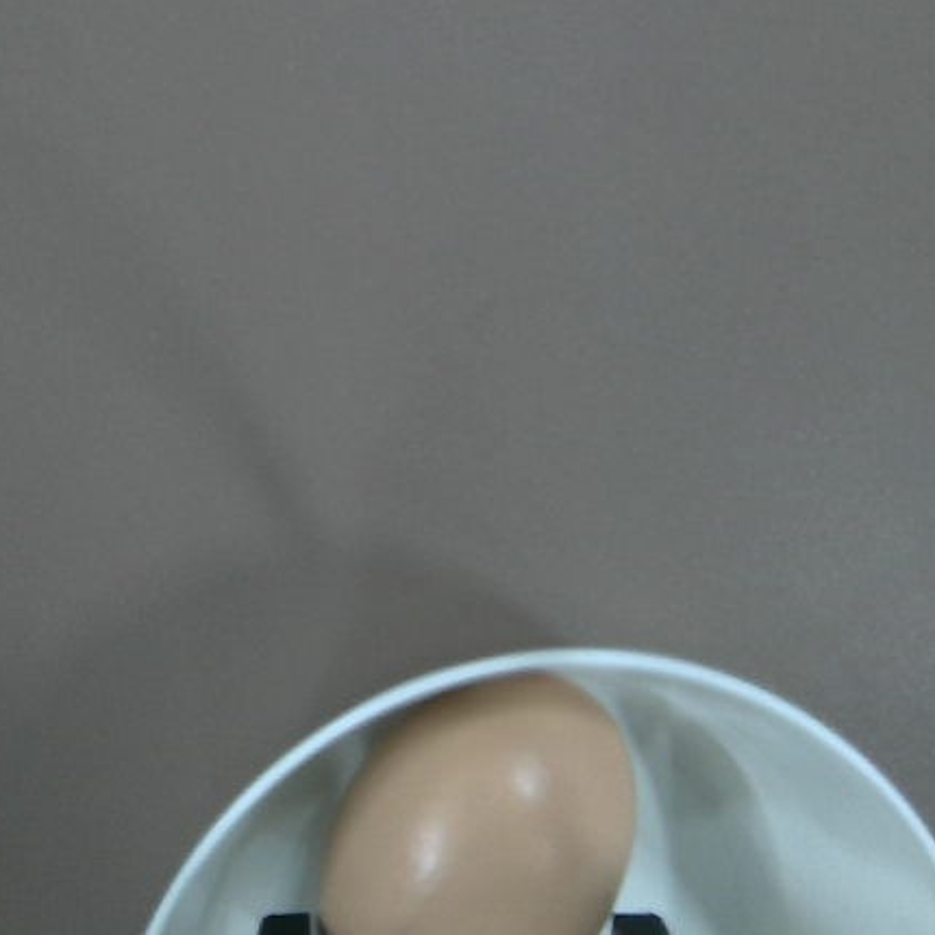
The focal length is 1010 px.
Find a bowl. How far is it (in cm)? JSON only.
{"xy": [779, 764], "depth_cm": 17.1}
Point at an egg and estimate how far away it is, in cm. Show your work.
Location: (481, 803)
Edges: (346, 804), (636, 804)
Span in the image = 636 − 346 = 290 px
Real span ≈ 4.5 cm
Depth = focal length × real span / span in the image = 1010 × 4.5 / 290 = 15.7 cm
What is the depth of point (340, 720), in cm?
17.3
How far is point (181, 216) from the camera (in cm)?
17.7
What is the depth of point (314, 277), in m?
0.179
